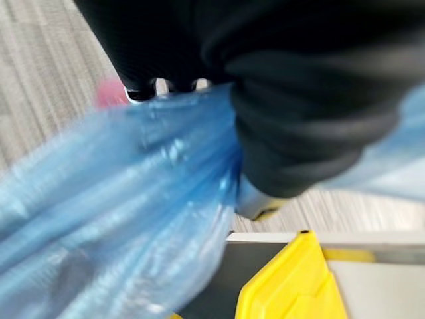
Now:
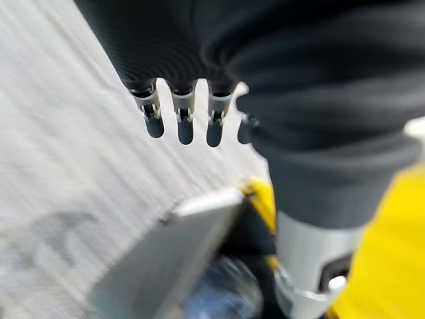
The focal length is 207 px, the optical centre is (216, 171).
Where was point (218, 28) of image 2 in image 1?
on the gripper
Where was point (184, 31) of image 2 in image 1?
on the gripper
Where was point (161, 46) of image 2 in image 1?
on the gripper
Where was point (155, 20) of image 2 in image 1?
on the gripper
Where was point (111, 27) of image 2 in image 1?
on the gripper
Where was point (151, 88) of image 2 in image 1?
on the gripper
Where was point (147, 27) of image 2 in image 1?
on the gripper
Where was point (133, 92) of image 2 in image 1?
on the gripper
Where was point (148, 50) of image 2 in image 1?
on the gripper
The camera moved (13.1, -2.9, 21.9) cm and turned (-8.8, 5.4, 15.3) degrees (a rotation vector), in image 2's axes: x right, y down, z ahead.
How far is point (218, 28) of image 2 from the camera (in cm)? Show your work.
In image 1: it moves with the camera, so can't triangulate
Depth by eye ≈ 4.6 cm
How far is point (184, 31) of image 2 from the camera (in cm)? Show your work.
In image 1: it moves with the camera, so can't triangulate
Depth by eye ≈ 5.3 cm
